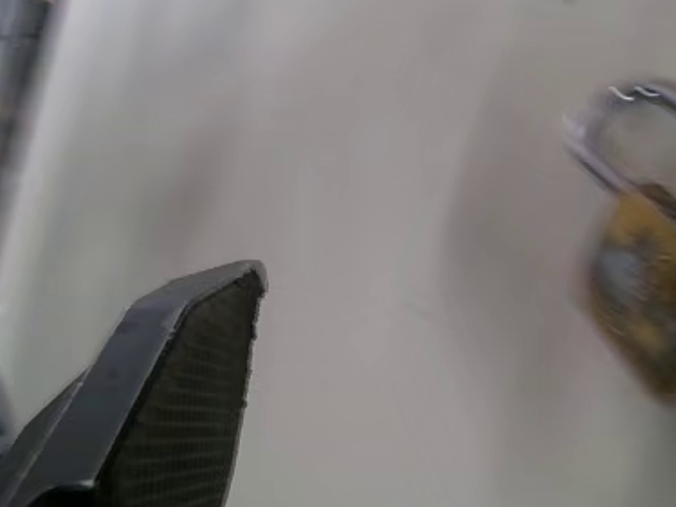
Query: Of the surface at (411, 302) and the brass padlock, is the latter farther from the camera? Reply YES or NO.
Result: NO
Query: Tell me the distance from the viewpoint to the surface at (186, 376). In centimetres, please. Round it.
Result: That's 7 cm.
